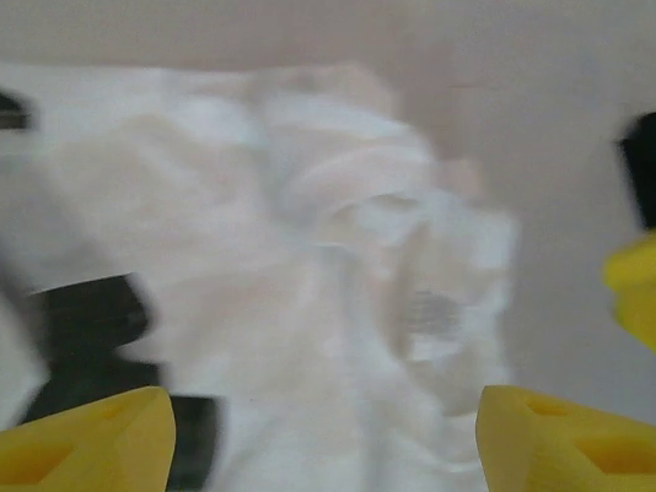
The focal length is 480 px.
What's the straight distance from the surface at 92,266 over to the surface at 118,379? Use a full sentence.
Taking depth into account, the surface at 92,266 and the surface at 118,379 are 5.5 centimeters apart.

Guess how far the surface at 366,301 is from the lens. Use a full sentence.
The estimated depth of the surface at 366,301 from the camera is 26.4 centimeters.

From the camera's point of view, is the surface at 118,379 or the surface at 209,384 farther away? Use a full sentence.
As for the surface at 209,384 and the surface at 118,379, the farther away is the surface at 209,384.

